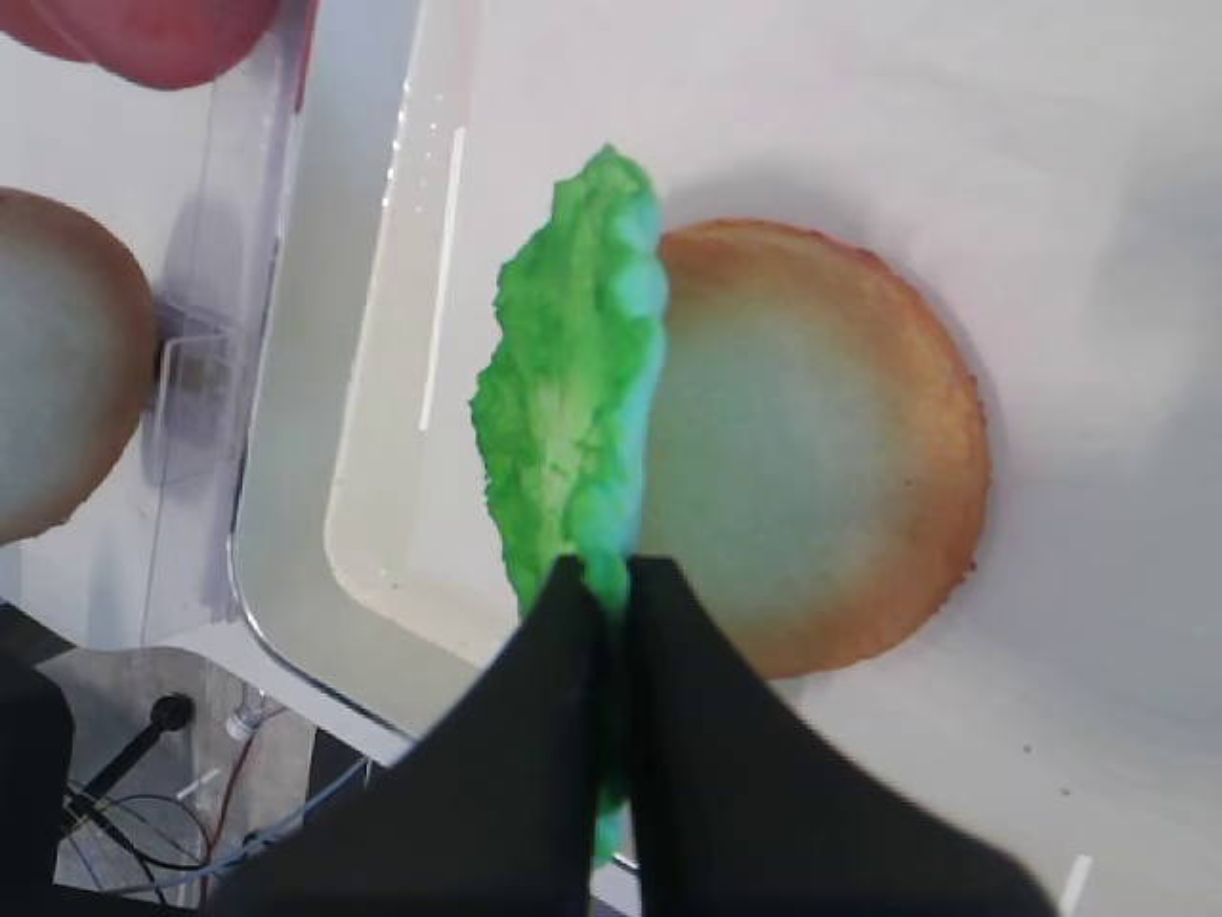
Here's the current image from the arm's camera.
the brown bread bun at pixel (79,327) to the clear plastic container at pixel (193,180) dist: 5.4 centimeters
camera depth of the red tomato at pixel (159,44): 19.8 centimeters
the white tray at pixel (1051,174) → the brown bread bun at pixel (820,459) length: 6.6 centimeters
